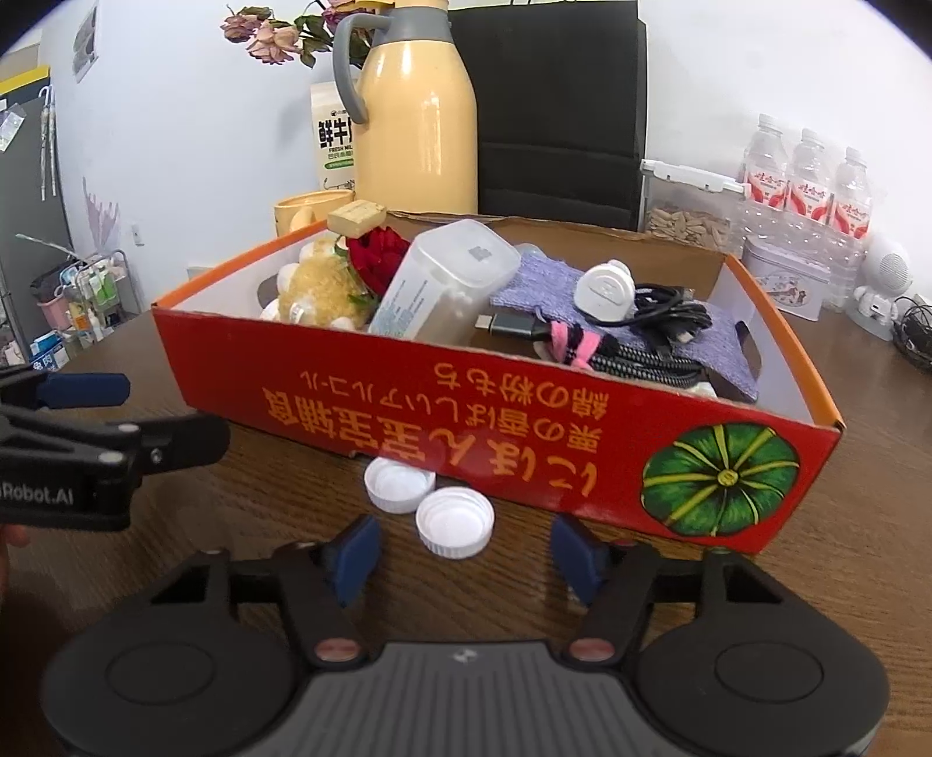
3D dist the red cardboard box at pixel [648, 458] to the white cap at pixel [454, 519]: 75 mm
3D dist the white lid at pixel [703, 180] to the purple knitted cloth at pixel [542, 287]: 293 mm
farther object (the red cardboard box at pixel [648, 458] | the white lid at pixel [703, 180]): The white lid
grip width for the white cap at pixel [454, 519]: 29 mm
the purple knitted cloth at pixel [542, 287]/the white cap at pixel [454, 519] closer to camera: The white cap
